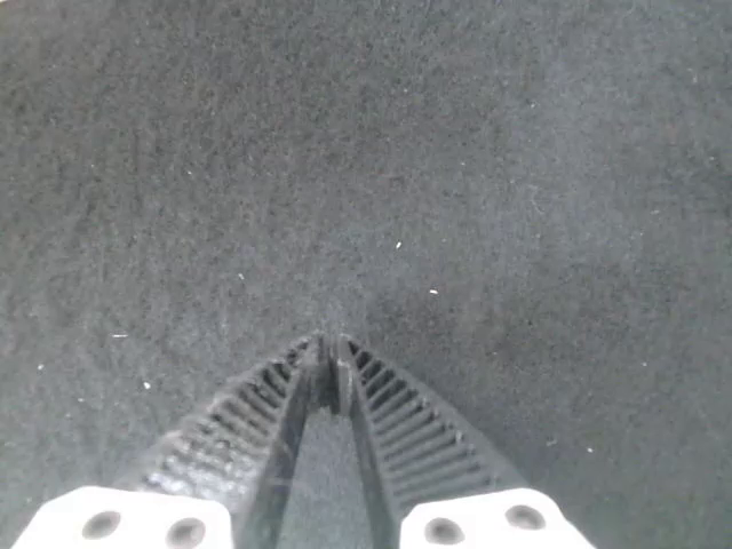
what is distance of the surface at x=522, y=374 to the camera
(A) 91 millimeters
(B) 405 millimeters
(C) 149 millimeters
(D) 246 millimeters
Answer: (C) 149 millimeters
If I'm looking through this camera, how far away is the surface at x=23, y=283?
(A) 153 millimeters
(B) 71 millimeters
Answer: (A) 153 millimeters
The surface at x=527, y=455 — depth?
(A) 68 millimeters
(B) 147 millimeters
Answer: (B) 147 millimeters
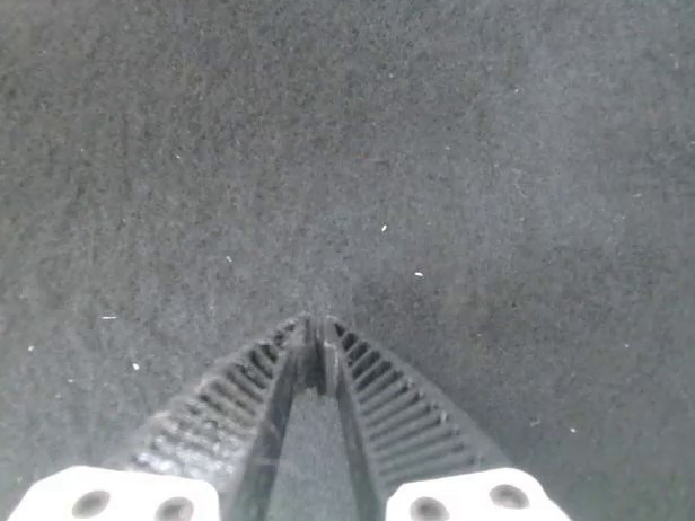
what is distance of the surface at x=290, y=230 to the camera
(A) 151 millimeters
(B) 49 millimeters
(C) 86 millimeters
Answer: (A) 151 millimeters
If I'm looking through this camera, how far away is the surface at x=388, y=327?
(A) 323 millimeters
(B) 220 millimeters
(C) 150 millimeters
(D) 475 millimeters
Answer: (C) 150 millimeters
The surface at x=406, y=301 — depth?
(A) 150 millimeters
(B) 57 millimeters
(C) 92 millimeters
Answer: (A) 150 millimeters
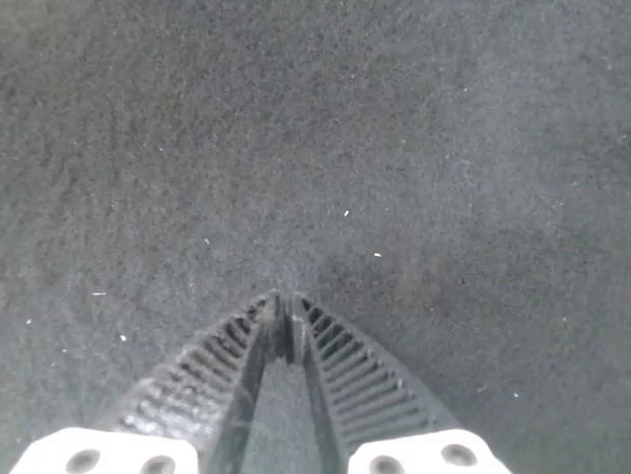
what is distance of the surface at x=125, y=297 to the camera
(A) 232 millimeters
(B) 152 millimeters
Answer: (B) 152 millimeters
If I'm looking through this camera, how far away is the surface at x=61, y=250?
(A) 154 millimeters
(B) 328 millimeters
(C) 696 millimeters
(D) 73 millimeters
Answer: (A) 154 millimeters
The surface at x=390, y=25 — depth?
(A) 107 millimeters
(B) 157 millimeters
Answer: (B) 157 millimeters
